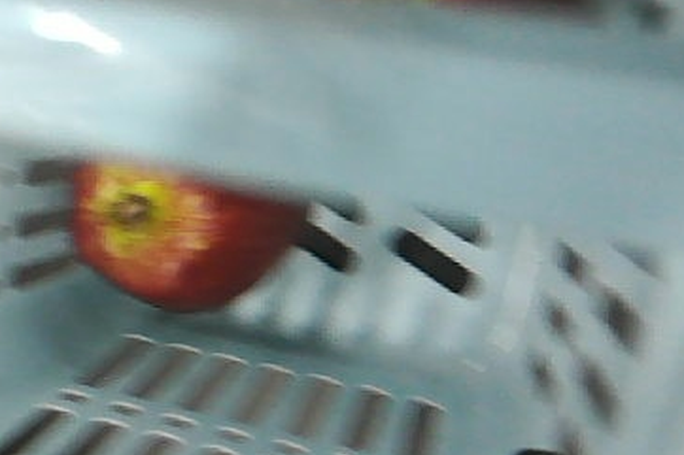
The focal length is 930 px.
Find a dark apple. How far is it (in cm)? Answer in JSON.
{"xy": [184, 244], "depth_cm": 25.3}
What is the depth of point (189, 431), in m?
0.265
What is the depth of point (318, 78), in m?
0.084
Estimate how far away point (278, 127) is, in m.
0.086
